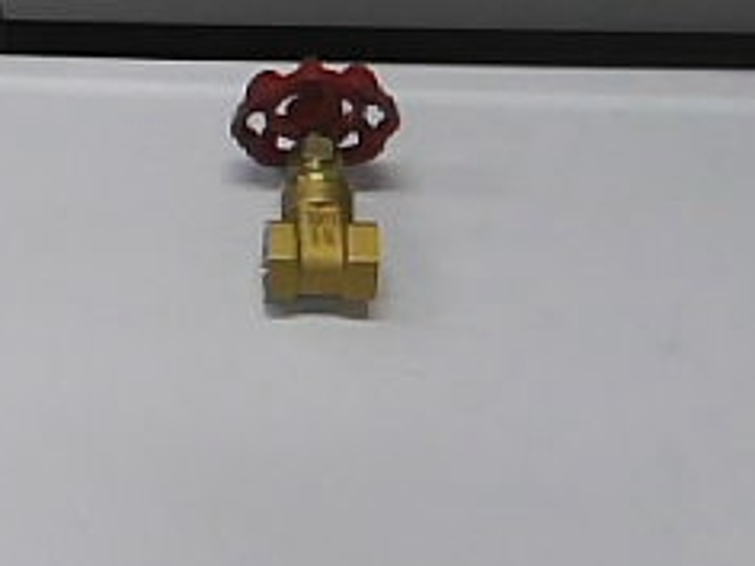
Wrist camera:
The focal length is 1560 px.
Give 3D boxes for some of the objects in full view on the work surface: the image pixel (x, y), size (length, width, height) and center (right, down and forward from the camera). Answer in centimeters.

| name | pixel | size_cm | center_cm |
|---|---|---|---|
| brass valve with red handle | [315, 119] | [7.7, 4.9, 3.7] | [-2.3, -3.0, 48.9] |

